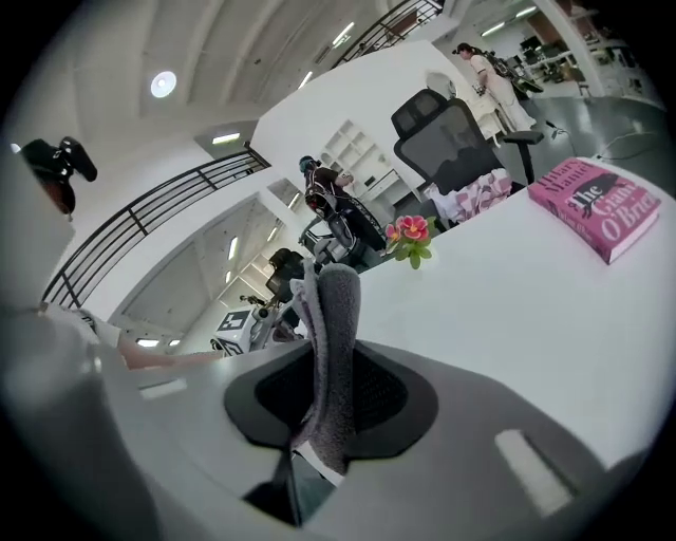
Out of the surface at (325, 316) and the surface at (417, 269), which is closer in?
The surface at (325, 316) is closer to the camera.
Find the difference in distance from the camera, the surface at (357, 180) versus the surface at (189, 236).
Around 1075 millimetres, I think.
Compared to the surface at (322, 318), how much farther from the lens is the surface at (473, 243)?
About 211 millimetres.
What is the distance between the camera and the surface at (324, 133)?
2567 millimetres from the camera.
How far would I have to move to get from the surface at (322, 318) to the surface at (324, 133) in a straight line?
Around 3553 millimetres, point to point.
